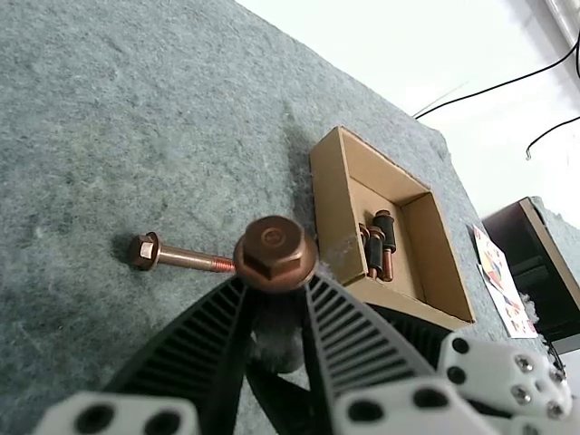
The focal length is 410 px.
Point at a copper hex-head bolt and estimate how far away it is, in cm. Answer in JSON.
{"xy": [275, 254], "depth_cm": 10.7}
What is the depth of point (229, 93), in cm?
33.9
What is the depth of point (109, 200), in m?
0.214
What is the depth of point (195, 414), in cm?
7.6
